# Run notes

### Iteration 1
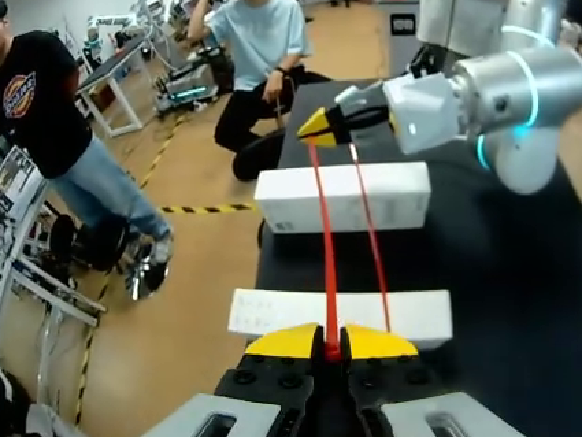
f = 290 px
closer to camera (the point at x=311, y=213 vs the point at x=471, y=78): point at x=471, y=78
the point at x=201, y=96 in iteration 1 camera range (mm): 2446
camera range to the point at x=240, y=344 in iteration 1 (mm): 1224

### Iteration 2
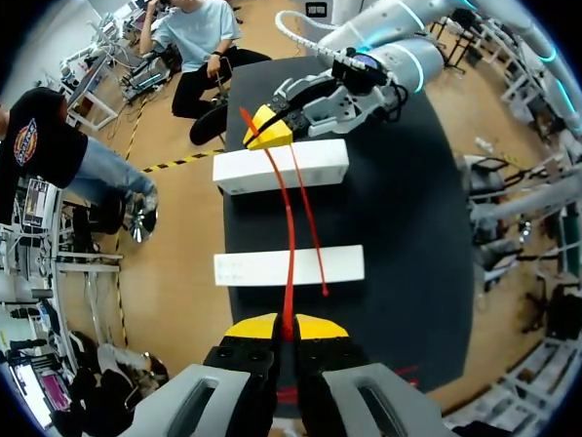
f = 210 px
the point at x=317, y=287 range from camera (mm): 451
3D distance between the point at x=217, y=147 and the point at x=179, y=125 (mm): 558

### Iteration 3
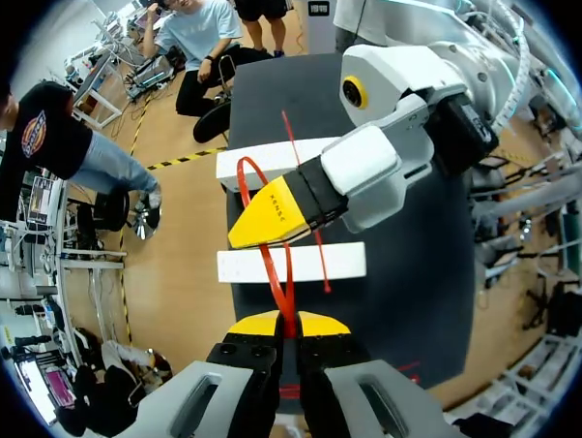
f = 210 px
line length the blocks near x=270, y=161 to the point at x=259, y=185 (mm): 94
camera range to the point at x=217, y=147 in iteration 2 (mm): 1438
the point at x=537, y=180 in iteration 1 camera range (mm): 294
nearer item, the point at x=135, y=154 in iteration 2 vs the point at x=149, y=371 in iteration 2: point at x=149, y=371 in iteration 2
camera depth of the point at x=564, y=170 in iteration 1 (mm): 436
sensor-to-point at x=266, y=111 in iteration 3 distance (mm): 547
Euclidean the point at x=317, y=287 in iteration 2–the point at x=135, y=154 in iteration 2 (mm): 2084
